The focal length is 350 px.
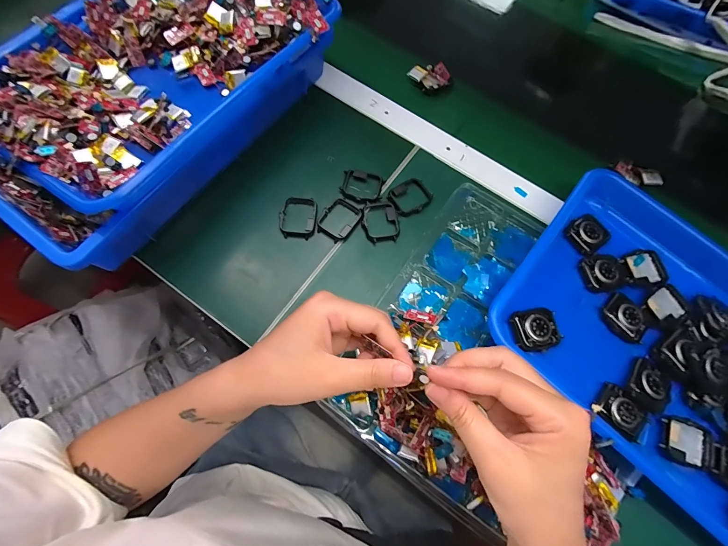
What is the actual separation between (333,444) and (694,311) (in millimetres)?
411

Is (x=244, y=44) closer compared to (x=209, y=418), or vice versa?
(x=209, y=418)

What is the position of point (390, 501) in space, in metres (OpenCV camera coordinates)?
(0.033, 0.284, 0.441)

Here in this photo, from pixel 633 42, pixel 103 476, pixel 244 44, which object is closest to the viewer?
pixel 103 476

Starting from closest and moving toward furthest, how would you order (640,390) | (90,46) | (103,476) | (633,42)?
(103,476), (640,390), (90,46), (633,42)

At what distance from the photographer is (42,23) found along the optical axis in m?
0.35

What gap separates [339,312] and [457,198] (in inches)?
8.82

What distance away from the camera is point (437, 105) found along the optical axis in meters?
0.46

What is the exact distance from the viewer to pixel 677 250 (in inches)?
14.28

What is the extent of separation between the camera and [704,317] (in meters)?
0.33

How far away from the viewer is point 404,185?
0.39 m

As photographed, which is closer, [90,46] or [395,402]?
[395,402]

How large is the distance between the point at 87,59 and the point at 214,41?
0.536ft

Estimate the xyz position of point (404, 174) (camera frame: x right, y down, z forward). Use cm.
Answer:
(4.7, -11.4, 39.6)

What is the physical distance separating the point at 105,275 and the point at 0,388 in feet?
2.36

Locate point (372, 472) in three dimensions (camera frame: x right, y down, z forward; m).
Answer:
(0.012, 0.257, 0.457)

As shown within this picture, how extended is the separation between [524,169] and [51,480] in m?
0.60

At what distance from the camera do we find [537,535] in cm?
18.9

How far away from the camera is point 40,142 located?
30.0 centimetres

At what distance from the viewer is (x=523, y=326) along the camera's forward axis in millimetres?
313

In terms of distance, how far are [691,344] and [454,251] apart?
222mm

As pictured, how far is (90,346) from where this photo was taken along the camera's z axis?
2.152 ft
